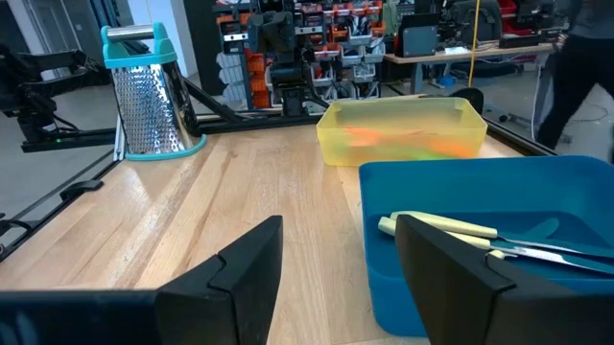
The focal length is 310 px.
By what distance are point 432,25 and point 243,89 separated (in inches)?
65.62

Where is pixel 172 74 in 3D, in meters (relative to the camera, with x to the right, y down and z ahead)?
(-0.263, -0.193, 0.594)

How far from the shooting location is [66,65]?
2.635 feet

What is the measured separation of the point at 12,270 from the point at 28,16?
5688 mm

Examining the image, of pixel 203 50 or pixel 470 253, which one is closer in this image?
pixel 470 253

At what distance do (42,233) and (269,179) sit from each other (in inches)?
12.35

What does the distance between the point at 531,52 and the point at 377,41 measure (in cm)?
118.4

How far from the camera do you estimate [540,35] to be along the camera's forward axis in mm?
2286

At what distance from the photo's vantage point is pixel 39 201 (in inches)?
89.23

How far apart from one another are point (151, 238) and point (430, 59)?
2215 millimetres

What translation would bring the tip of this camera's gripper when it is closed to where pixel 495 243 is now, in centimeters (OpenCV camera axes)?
(17.7, 5.1, 20.2)

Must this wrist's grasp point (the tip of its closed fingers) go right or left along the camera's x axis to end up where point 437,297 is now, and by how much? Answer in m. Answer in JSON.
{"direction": "right", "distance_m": 0.022}

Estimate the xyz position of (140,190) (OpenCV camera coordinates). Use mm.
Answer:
(-274, 25, 502)

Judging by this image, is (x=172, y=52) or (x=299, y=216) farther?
(x=172, y=52)

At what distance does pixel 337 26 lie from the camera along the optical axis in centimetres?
215.8

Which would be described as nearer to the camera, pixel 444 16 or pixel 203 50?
pixel 444 16

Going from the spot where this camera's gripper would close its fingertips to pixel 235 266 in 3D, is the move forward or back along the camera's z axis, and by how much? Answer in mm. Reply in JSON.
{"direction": "back", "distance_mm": 42}

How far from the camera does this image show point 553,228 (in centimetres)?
33.1

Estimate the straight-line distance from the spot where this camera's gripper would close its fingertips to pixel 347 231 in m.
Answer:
0.262

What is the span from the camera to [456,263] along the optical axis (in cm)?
7.0

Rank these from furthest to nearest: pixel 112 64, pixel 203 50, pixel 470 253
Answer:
pixel 203 50 → pixel 112 64 → pixel 470 253

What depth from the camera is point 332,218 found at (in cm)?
39.1

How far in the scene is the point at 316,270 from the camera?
0.313 meters

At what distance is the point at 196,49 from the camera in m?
4.299

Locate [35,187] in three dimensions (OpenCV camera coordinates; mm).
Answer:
(-2268, 105, 2552)

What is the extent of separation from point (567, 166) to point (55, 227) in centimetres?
64.4

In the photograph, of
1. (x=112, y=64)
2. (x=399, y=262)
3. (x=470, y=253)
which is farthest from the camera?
(x=112, y=64)
